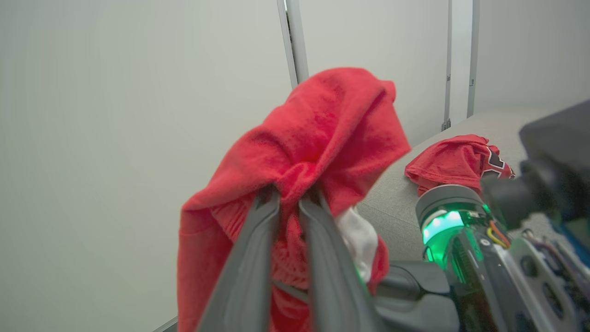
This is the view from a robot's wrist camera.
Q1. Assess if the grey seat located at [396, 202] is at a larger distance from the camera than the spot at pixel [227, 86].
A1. No

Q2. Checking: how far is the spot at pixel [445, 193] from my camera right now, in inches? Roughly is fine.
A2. Approx. 6 inches

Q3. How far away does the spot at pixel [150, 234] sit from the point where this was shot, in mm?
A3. Approx. 572 millimetres

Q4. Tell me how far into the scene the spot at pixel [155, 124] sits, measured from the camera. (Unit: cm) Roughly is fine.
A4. Approx. 54 centimetres

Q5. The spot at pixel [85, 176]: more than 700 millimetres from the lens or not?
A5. No

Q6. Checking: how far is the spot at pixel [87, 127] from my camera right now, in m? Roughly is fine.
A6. Approx. 0.46 metres

